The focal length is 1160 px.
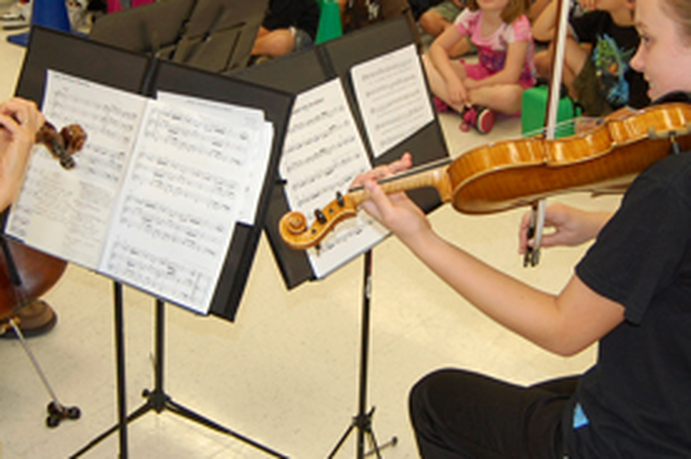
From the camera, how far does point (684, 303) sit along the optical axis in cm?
179

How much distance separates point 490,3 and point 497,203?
286cm

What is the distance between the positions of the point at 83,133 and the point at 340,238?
0.55m

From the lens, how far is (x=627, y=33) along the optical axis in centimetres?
456

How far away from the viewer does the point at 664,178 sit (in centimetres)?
172

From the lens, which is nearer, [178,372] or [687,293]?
[687,293]

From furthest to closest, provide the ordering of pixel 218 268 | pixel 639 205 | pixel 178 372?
1. pixel 178 372
2. pixel 218 268
3. pixel 639 205

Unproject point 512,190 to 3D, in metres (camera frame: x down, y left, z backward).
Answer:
(-0.07, -0.29, -2.00)

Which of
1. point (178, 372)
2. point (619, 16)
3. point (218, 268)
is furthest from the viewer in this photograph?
point (619, 16)

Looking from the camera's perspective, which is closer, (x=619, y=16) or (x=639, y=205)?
(x=639, y=205)

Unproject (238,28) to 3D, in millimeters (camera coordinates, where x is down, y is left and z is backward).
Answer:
(-515, 275, -2931)

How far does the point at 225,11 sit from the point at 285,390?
102cm

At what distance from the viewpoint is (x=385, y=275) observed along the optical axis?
12.2 feet

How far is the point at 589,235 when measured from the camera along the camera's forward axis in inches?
90.0

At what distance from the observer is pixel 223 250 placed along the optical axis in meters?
2.06

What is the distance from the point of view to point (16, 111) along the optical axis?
1.97 meters

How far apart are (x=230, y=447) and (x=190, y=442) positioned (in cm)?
10

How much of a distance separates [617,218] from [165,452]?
1530mm

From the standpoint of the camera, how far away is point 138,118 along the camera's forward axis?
2.10m

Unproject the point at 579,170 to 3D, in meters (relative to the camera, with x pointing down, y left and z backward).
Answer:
(-0.10, -0.40, -1.98)

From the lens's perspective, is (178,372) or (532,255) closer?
(532,255)

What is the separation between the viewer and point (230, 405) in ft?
10.1

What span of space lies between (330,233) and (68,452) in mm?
1058
